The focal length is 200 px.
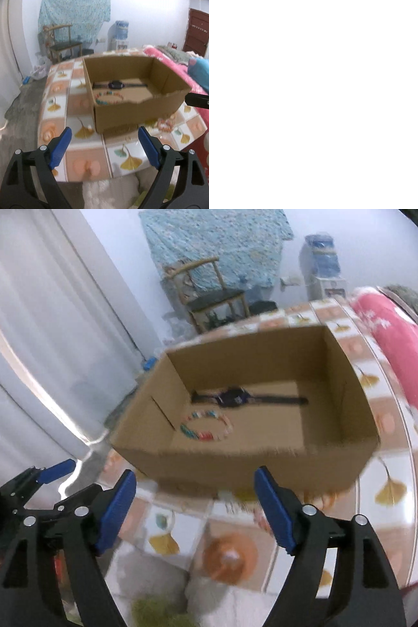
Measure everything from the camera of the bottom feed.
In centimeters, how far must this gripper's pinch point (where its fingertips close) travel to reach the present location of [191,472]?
9.5

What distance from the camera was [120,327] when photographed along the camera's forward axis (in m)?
1.504

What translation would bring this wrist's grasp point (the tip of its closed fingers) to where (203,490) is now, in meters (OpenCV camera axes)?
(0.003, 0.063, 0.140)

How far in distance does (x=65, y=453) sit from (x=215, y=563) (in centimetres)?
133.3

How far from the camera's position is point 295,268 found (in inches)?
49.03

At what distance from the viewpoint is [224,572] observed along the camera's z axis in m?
0.179

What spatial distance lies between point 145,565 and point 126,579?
47mm

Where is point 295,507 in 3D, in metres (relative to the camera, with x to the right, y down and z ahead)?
(0.040, 0.039, 0.076)

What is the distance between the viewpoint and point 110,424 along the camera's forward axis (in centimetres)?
136.7

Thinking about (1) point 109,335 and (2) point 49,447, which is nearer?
(2) point 49,447

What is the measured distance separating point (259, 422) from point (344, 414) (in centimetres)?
13.6

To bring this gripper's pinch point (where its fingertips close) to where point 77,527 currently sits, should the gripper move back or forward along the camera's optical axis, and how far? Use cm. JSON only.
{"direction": "back", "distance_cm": 7.2}

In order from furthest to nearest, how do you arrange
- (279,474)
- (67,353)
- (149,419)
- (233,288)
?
1. (233,288)
2. (67,353)
3. (149,419)
4. (279,474)

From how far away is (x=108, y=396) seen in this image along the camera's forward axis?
1.416m

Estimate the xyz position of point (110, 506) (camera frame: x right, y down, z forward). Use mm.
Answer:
(-44, 40, 75)

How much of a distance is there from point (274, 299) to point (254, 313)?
47.2cm

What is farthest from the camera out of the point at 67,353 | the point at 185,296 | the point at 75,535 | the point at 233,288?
the point at 185,296

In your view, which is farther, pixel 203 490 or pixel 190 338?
pixel 190 338

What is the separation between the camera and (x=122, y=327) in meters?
1.528

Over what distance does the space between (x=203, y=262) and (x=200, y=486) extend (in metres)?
1.606

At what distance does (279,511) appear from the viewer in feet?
0.253

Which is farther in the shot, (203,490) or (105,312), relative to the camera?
(105,312)

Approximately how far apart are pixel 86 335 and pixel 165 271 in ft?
2.953

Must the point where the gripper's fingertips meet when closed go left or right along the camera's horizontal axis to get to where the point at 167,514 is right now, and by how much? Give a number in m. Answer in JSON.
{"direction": "left", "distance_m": 0.049}

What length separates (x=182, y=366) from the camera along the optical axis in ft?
1.257

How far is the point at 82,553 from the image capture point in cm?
4.5

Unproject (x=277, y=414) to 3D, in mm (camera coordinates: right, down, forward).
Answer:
(111, -6, 307)
